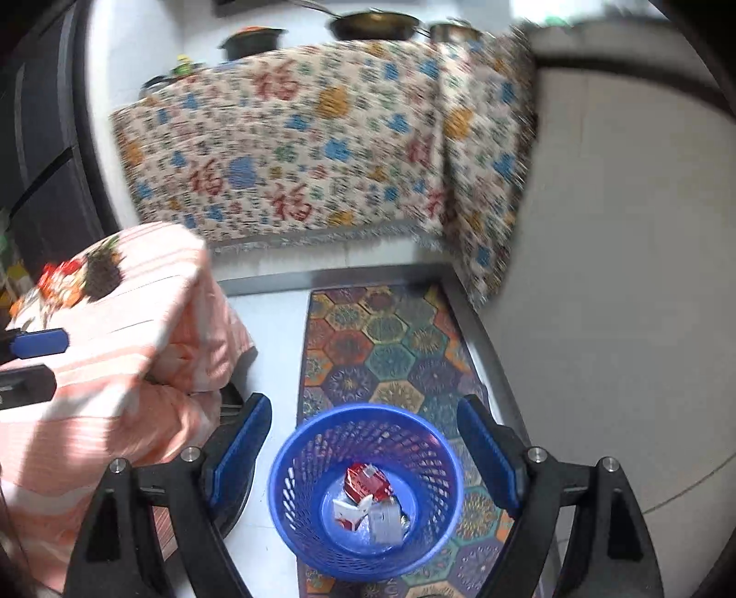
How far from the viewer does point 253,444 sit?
0.300 ft

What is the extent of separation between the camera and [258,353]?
804 mm

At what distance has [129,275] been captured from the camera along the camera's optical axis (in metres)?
0.31

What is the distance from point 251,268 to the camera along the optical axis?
0.90m

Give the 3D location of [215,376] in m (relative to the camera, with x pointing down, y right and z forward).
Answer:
(0.095, -0.240, 0.412)

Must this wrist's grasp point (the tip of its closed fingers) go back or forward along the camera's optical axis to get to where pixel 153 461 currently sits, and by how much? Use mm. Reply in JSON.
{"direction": "forward", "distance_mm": 90}

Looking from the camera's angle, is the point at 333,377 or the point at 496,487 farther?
the point at 333,377

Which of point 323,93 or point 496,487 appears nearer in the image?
point 496,487

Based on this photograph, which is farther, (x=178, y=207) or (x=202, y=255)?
(x=178, y=207)

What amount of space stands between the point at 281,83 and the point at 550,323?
0.78 metres

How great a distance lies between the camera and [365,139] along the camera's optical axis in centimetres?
62.2

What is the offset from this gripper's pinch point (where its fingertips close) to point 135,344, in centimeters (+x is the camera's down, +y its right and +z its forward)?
(-1.1, -22.3, 8.1)

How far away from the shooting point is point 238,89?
480 millimetres

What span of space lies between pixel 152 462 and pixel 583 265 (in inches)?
23.87

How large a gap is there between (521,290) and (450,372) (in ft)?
1.02

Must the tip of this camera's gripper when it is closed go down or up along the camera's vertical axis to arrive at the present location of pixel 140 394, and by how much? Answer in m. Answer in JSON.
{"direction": "down", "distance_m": 0.041}

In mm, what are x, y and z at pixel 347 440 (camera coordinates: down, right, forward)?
(204, -24, 442)

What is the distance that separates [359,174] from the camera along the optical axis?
690mm

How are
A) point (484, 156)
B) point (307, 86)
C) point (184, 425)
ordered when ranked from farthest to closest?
point (307, 86) > point (484, 156) > point (184, 425)

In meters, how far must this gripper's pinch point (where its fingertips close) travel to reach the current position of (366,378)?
0.61

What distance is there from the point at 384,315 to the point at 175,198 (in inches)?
29.85

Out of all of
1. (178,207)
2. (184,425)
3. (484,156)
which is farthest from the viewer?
(178,207)

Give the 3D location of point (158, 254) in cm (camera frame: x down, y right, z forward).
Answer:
(-9.7, -31.4, 34.6)

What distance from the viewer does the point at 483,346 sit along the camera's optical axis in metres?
0.73

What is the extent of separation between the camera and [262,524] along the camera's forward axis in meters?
0.45

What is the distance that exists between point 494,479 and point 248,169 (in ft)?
2.63

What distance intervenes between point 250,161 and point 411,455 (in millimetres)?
771
